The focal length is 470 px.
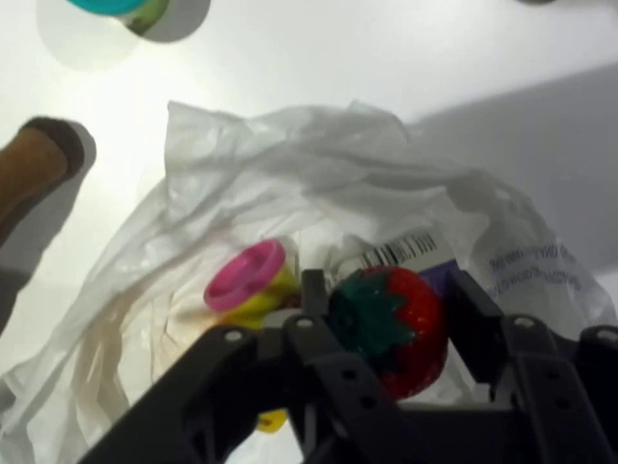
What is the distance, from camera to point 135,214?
23.6cm

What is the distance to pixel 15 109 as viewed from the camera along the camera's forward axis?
255 millimetres

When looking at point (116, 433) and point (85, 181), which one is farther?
point (85, 181)

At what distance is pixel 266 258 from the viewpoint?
0.25 metres

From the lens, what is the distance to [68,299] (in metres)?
0.28

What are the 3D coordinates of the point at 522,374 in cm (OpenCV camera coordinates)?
(4.4, 2.9, 9.7)

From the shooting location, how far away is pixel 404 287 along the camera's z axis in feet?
0.51

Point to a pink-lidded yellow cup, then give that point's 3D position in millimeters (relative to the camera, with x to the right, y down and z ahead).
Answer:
(247, 276), at (-32, 23, 243)

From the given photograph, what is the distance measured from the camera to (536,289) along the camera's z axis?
0.822 feet

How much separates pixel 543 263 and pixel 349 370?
186 mm

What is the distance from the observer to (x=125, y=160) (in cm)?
26.5

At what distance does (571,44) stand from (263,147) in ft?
0.64

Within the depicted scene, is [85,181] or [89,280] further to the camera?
[85,181]

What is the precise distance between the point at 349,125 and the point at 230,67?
0.284ft

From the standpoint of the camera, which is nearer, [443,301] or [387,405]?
[387,405]

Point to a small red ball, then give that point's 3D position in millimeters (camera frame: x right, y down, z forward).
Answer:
[427, 322], at (37, 29, 149)

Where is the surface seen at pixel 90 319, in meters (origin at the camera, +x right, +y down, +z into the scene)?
(-0.105, 0.042, 0.225)

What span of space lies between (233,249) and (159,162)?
64 mm

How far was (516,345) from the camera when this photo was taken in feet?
0.38
